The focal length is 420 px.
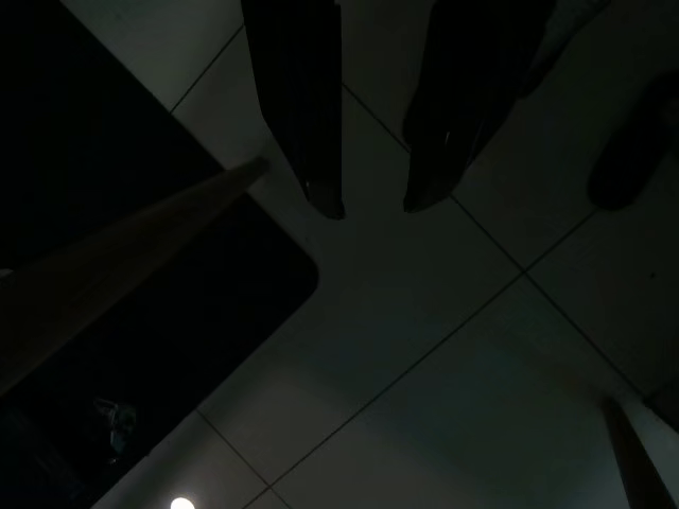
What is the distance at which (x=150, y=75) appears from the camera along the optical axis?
74.3 cm

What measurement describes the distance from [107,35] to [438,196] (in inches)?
34.64

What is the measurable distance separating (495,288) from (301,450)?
470mm

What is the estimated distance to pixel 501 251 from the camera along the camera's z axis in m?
0.683

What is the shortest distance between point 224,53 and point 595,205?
658 mm

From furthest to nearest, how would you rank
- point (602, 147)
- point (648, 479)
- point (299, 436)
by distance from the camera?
1. point (299, 436)
2. point (602, 147)
3. point (648, 479)

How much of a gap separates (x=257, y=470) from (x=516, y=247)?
647 millimetres

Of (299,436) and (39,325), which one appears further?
(299,436)

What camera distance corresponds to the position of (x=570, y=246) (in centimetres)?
66.3

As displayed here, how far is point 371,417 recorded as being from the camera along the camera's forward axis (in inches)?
30.18

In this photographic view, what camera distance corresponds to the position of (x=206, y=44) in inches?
28.35

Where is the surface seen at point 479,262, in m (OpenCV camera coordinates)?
(0.228, 0.002, 0.691)

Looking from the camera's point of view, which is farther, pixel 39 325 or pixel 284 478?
pixel 284 478

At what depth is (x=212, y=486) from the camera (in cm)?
84.7

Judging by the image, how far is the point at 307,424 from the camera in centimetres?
79.1

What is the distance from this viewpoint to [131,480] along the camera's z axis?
883mm

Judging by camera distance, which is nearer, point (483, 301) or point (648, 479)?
point (648, 479)

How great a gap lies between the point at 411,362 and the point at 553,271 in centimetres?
27.8

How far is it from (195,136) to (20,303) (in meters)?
0.568

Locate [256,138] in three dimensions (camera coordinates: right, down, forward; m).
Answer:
(-0.147, -0.214, 0.730)

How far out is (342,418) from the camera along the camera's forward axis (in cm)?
77.7

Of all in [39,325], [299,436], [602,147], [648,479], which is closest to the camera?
[39,325]

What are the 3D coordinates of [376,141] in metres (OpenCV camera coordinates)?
(0.058, -0.198, 0.694)
